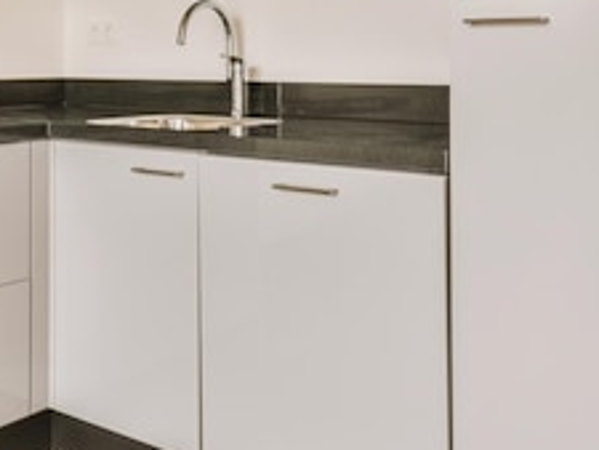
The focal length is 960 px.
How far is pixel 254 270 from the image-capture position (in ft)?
7.12

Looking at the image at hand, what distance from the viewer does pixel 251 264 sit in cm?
217

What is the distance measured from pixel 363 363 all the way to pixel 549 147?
1.97 feet

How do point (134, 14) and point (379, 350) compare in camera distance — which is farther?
point (134, 14)

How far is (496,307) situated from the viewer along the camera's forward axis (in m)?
1.86

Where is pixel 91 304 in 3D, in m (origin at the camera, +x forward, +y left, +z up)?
(2.50, 0.55, -0.21)

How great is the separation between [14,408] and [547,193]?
4.93 ft

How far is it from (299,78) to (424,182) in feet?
3.10

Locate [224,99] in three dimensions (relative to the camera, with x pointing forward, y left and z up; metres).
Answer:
(2.90, 0.23, 0.39)

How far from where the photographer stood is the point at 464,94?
1826 millimetres

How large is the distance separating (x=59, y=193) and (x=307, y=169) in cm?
80

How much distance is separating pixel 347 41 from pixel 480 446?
3.92 feet

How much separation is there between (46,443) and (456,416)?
1254 mm

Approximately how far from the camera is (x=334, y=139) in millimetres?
2029

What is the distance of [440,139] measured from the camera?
212 cm

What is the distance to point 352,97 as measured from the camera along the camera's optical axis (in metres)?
2.66

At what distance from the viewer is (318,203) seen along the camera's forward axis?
205cm

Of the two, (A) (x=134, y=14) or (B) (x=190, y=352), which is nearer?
(B) (x=190, y=352)

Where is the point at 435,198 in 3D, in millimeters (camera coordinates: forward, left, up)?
(1903, -259, 57)

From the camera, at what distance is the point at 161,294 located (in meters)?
2.35
